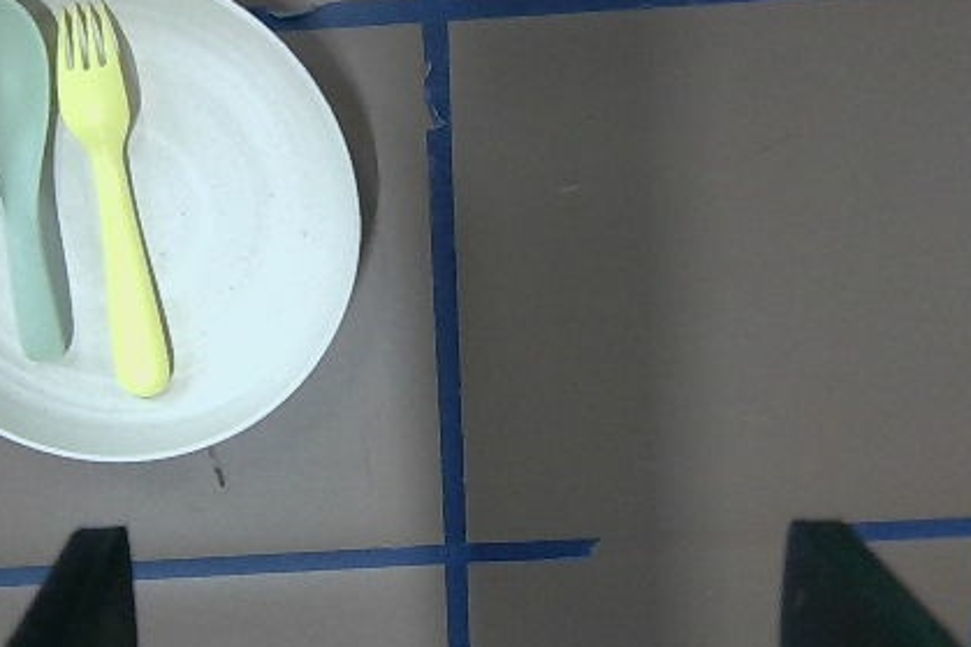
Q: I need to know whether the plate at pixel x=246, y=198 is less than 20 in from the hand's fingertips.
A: yes
